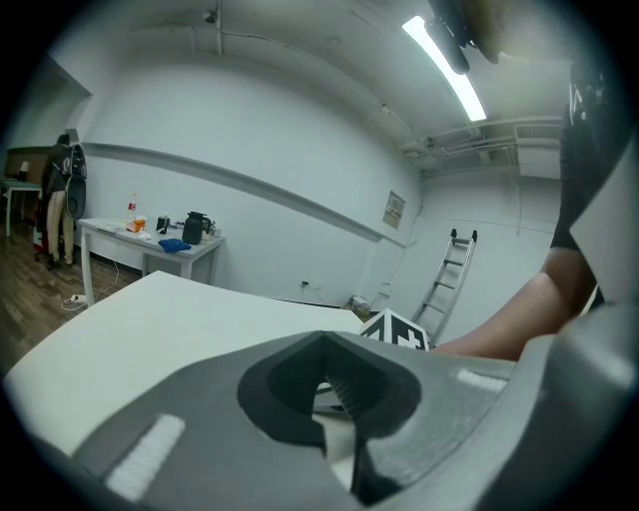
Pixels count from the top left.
dist the spot at (x=437, y=273) to the ladder at pixel (x=443, y=274): 0.13 m.
depth at the spot at (x=437, y=273): 1.94 m.
the ladder at pixel (x=443, y=274) camera range: 1.94 m.
the spot at (x=325, y=140) depth (from camera): 1.66 m.
the spot at (x=342, y=212) minus the spot at (x=201, y=318) depth: 1.68 m.
point-to-point distance the spot at (x=342, y=212)–the spot at (x=384, y=277): 1.49 m.
direct distance the spot at (x=325, y=140)–the spot at (x=201, y=318): 2.16 m.
the spot at (x=384, y=277) vs the spot at (x=324, y=190) closest: The spot at (x=324, y=190).
